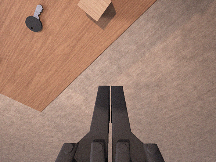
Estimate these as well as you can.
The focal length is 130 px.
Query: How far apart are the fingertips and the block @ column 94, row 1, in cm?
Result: 12.7
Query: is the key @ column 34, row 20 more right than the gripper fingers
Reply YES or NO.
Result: NO
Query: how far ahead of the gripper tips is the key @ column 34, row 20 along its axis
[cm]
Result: 13.4
